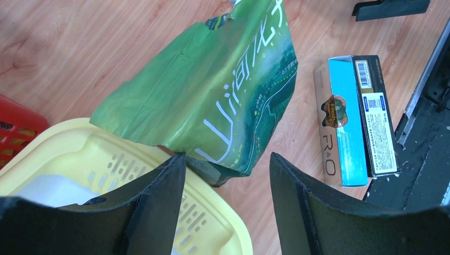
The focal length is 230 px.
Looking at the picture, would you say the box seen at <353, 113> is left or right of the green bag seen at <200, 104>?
Right
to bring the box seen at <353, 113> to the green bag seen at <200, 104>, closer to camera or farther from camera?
Closer
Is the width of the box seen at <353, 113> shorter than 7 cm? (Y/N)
N
